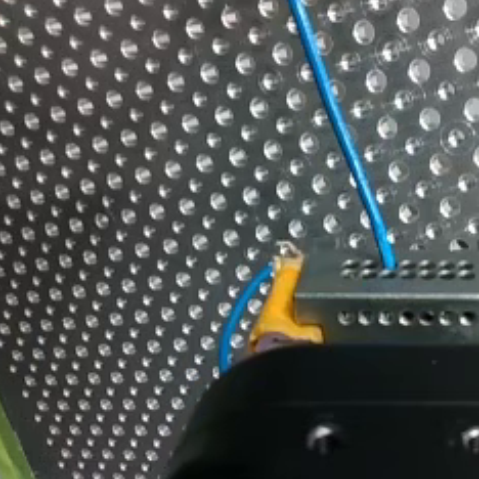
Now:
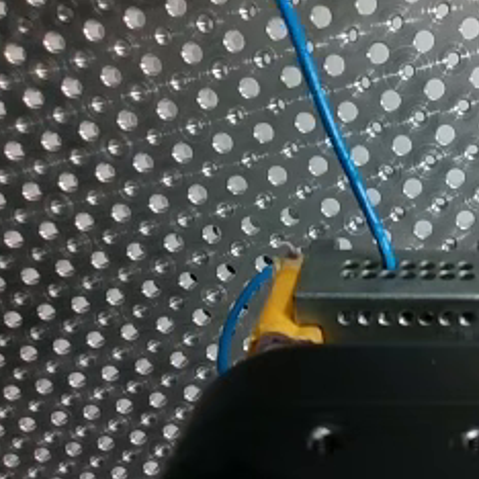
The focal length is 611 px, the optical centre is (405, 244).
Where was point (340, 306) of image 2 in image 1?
moved
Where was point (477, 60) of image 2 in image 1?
out of view
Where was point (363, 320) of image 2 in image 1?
moved
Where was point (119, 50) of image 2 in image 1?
out of view
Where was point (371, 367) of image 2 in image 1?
on the gripper
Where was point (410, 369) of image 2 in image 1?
on the gripper
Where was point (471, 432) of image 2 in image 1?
on the gripper
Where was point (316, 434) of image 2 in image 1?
on the gripper
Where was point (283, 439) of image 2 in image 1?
on the gripper
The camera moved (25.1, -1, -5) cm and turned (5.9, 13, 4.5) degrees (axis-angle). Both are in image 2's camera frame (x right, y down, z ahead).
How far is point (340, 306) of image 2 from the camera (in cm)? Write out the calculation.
Same point in image 1: it moved, so can't triangulate
Depth: about 11.8 cm
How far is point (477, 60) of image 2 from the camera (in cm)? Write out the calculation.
Same point in image 1: out of view, so can't triangulate
Depth: about 26.3 cm
